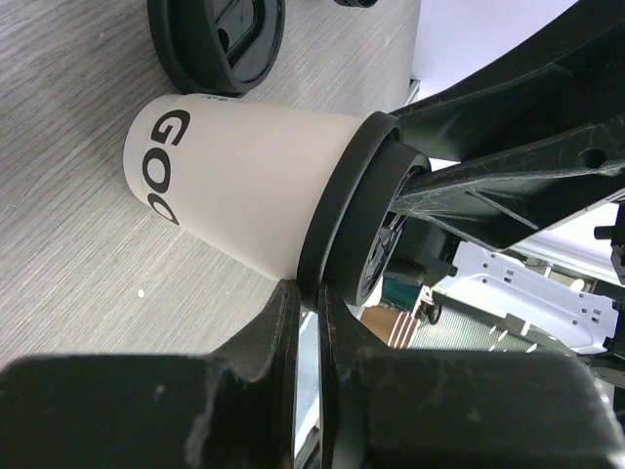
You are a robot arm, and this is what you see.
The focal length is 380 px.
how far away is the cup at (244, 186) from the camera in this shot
About 14.7 cm.
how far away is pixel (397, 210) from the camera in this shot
About 16.7 cm.
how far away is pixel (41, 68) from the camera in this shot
About 13.2 cm.
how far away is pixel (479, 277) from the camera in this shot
About 44.6 cm.
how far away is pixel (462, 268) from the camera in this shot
About 44.9 cm.
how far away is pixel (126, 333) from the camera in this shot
About 22.0 cm.
